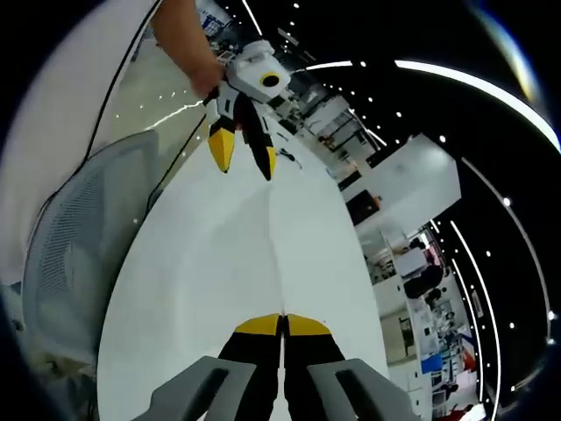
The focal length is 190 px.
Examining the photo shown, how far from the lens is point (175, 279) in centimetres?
31.8

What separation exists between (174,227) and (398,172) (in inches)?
133.88

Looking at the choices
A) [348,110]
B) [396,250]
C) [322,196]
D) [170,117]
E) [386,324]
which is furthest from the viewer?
[348,110]

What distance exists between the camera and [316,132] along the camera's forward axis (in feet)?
19.383

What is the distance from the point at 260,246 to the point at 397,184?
9.823 feet

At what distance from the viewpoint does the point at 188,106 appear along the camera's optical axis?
2.609 meters

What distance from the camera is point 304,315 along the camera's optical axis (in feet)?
1.694

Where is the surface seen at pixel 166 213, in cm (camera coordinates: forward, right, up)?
(37.5, -27.2, 2.5)

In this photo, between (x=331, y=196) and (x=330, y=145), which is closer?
(x=331, y=196)

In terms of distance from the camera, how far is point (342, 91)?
4.910 metres

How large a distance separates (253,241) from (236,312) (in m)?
0.223

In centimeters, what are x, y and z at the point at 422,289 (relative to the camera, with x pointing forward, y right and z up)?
(193.4, 198.1, -92.8)

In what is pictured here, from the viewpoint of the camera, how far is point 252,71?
0.579 feet

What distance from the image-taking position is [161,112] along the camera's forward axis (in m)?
2.015

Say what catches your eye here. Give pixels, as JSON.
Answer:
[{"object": "clear bag", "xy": [275, 254]}]

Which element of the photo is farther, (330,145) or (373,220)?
(330,145)

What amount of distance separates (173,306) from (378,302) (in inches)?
105.24

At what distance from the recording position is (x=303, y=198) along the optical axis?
0.966 m
